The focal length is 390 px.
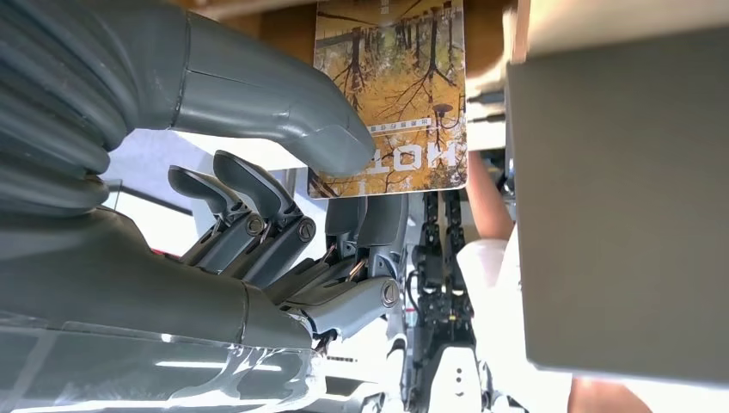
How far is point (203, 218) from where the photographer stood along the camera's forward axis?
56.53 inches

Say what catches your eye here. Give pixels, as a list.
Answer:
- room key card [396,95]

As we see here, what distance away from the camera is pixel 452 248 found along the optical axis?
2.191 m
